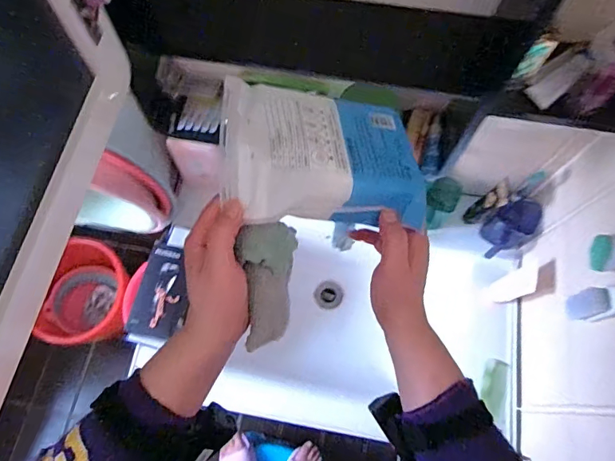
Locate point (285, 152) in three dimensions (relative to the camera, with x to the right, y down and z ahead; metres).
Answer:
(-0.018, -0.063, 0.362)

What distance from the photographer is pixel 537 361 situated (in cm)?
76.8

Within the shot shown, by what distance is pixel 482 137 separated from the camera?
2.590 ft

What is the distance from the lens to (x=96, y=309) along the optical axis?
64.00 inches

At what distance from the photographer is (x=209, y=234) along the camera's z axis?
0.345 m

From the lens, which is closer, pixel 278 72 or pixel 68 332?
pixel 278 72

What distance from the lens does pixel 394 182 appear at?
38.5 cm

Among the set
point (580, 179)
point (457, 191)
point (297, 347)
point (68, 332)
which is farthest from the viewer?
point (68, 332)

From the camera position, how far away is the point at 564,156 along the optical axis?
74.3 cm

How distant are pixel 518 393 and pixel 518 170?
1.277 feet

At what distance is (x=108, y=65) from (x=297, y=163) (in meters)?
0.274

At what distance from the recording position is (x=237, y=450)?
4.438 ft

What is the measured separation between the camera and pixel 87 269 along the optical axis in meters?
1.626

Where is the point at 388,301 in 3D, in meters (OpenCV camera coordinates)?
(0.071, 0.063, 0.399)

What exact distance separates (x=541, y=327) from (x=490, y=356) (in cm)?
12.1

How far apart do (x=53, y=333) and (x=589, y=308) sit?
5.272 ft

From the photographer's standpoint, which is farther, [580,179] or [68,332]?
[68,332]

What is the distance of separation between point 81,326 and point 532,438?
1467mm

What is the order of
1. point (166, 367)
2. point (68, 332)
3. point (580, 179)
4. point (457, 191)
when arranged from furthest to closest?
point (68, 332) → point (457, 191) → point (580, 179) → point (166, 367)

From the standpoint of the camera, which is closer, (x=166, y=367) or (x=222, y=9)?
(x=166, y=367)

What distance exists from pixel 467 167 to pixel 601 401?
0.411 metres

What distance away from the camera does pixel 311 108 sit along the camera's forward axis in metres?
0.391

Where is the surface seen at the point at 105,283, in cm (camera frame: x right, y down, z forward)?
(-76.3, 20.0, 165.5)
